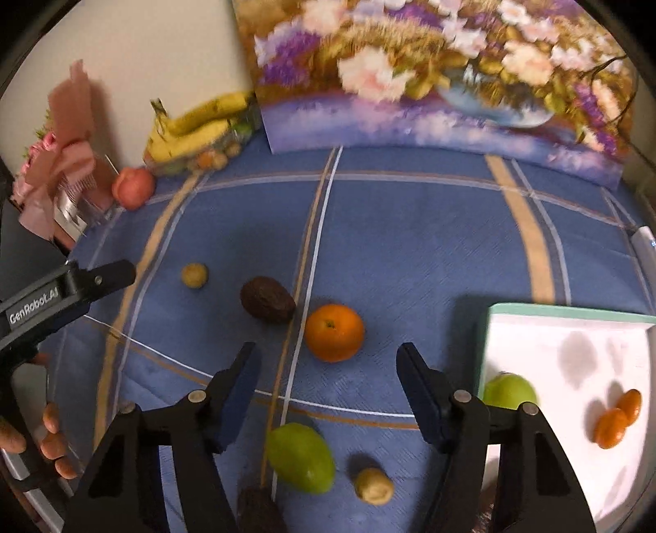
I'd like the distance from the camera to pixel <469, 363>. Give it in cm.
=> It's 14.8 centimetres away.
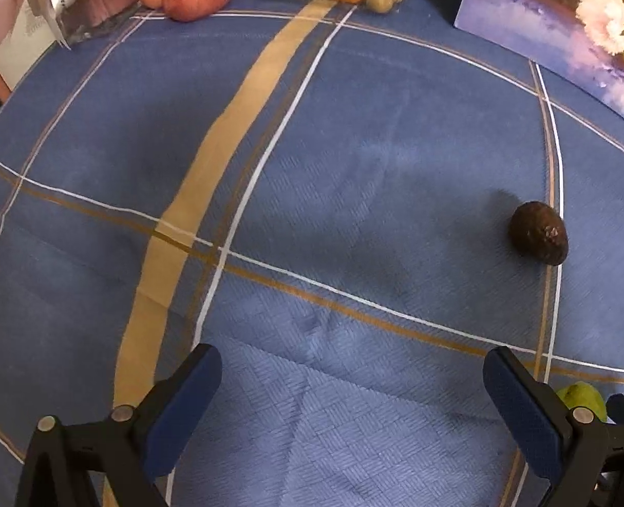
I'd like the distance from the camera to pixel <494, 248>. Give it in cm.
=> It's 16.1 centimetres away.
